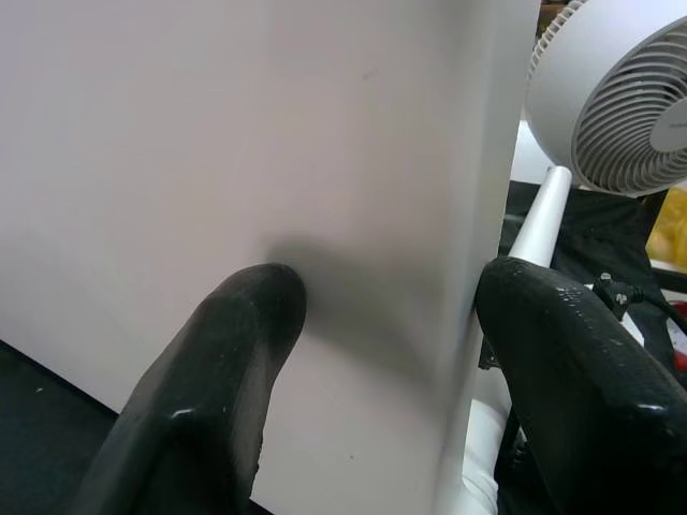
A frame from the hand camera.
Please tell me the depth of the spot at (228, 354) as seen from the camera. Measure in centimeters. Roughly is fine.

6 centimeters

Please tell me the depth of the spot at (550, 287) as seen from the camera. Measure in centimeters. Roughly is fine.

8 centimeters

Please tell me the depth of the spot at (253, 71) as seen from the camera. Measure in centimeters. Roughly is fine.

8 centimeters

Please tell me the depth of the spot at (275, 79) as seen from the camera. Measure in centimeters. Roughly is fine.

8 centimeters

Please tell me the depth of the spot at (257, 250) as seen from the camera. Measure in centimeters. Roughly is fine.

10 centimeters

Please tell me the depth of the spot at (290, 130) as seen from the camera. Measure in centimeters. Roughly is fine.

8 centimeters

